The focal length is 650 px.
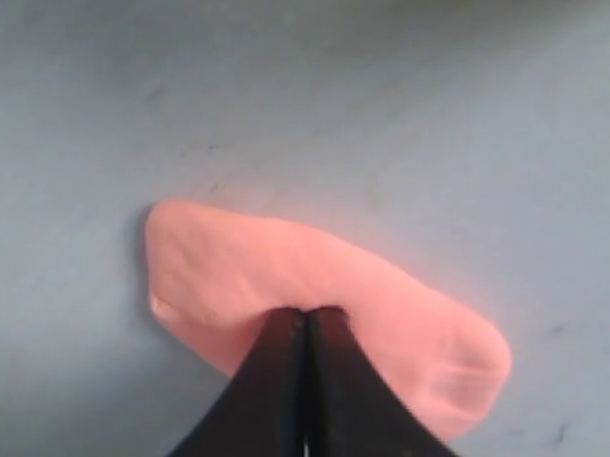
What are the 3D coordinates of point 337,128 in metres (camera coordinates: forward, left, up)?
(0.115, -0.006, 0.018)

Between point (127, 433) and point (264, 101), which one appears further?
point (127, 433)

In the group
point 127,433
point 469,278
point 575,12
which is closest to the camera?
point 575,12

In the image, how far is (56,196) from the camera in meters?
0.127

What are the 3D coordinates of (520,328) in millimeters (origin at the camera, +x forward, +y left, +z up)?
(128, -41, -19)

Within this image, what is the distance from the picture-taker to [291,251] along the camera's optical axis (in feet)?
0.382

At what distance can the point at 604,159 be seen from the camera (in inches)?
4.41

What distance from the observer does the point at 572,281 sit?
0.402ft

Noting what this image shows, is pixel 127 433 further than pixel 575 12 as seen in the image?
Yes

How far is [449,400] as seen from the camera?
0.413ft

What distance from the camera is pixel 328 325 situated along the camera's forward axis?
10.9cm

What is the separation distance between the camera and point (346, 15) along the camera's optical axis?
0.349 feet

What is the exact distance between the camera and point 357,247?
0.121 metres

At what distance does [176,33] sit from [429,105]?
0.046 m

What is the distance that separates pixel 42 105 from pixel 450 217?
78 mm

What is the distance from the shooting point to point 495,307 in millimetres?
126

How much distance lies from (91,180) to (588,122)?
0.090 metres

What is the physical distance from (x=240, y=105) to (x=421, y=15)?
0.114 feet

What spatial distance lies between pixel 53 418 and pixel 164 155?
0.072 meters

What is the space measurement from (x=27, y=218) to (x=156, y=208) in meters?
0.029

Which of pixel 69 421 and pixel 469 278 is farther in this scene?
pixel 69 421

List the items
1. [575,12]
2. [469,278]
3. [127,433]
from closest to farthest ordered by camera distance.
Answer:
[575,12]
[469,278]
[127,433]

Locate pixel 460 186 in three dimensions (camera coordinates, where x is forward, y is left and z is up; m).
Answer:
(0.117, -0.028, 0.008)
